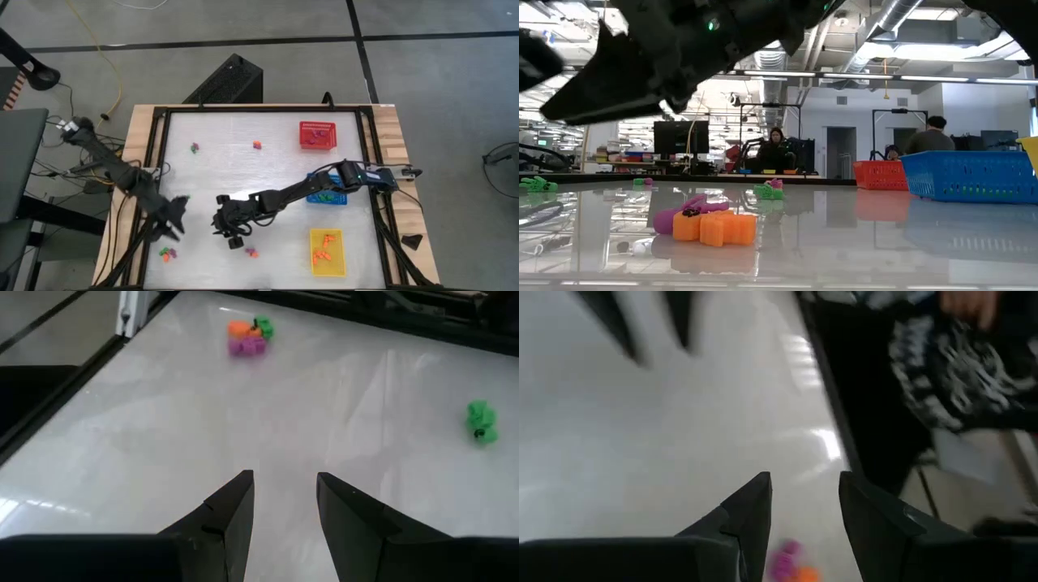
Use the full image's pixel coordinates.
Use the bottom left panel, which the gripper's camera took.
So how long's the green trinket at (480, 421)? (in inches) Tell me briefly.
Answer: Measured along its longest side, the green trinket at (480, 421) is about 1.4 inches.
